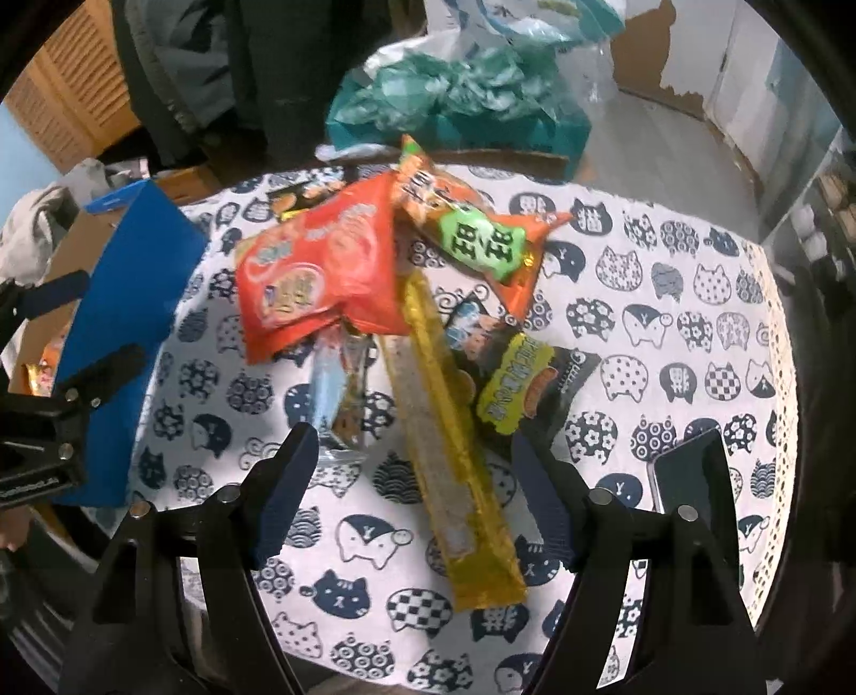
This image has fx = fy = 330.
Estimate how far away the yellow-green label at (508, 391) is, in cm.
19.9
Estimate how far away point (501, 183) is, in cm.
25.0
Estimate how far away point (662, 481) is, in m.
0.163
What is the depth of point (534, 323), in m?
0.231
